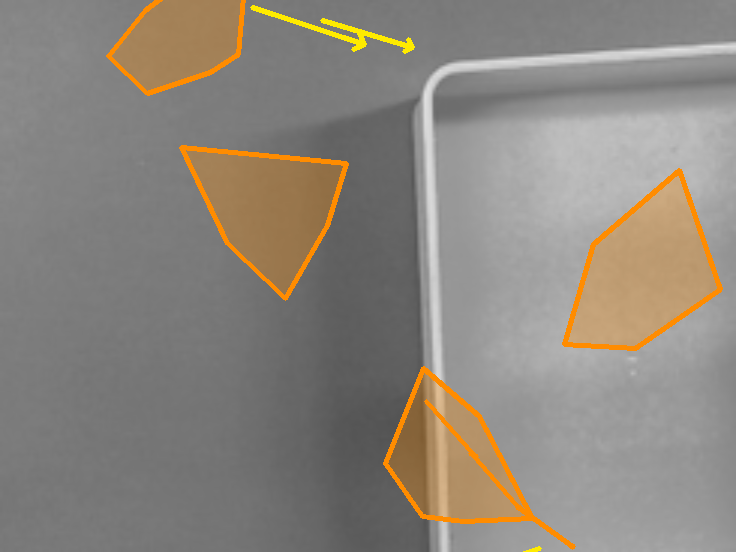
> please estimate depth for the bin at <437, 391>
44.7 centimeters
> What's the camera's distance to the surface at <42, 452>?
51.0 centimeters
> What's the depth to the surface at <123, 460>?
51.4 centimeters
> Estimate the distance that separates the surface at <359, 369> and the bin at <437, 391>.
8.1 centimeters
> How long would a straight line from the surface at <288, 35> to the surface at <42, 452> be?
26.3 centimeters
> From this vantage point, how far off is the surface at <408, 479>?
53.0 centimeters
